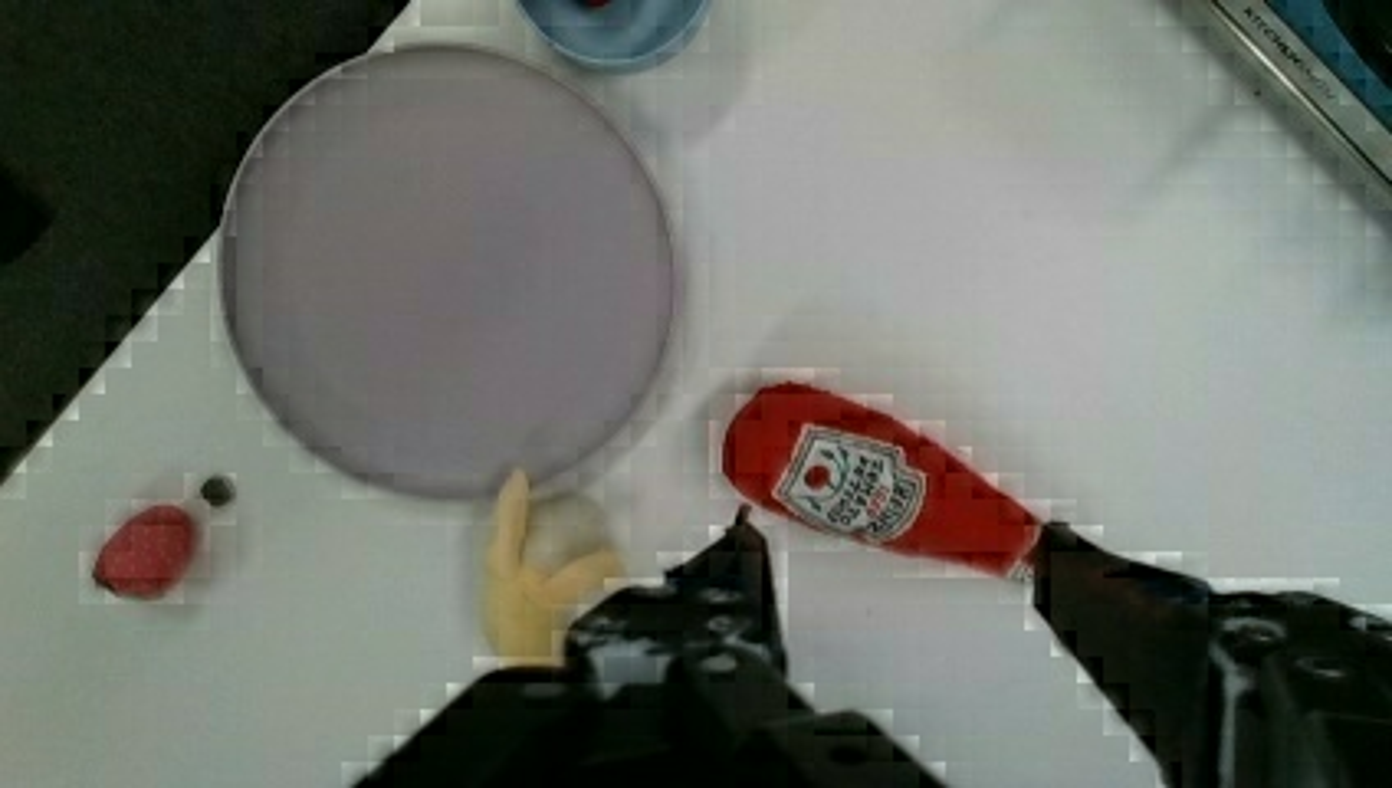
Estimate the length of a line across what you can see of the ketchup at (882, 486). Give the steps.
Actual span ≈ 6.5 cm
Edges: (862, 539), (906, 425)
Span in the image = sqrt((906 - 862)^2 + (539 - 425)^2) = 122 px
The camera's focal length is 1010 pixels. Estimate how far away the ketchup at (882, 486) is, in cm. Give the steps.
Distance = focal length * actual span / span in the image = 1010 * 6.5 / 122 = 53.8 cm
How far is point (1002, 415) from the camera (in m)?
0.56
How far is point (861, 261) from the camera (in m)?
0.57
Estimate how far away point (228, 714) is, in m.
0.57
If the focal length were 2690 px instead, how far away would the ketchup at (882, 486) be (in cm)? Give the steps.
Distance = focal length * actual span / span in the image = 2690 * 6.5 / 122 = 143.3 cm
